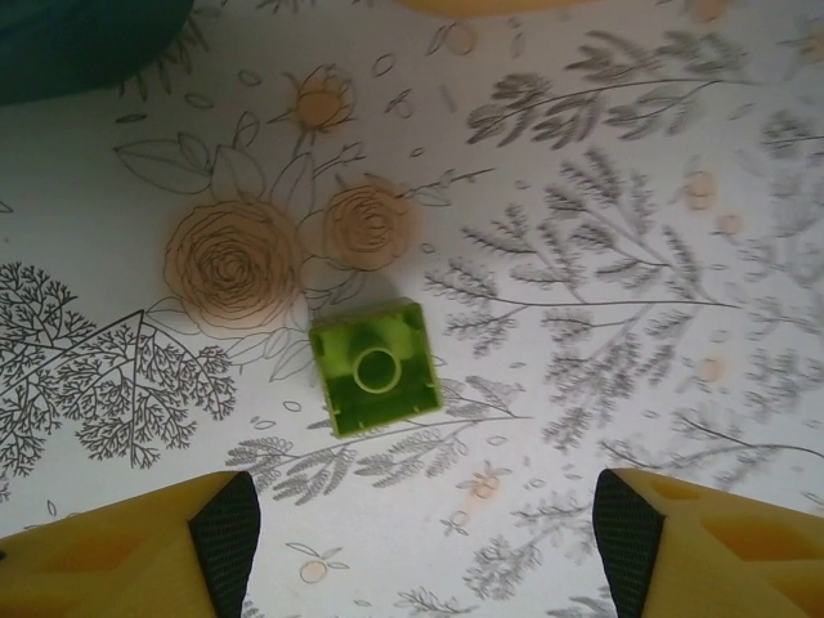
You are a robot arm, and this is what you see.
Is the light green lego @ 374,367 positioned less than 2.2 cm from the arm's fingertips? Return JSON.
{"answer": false}

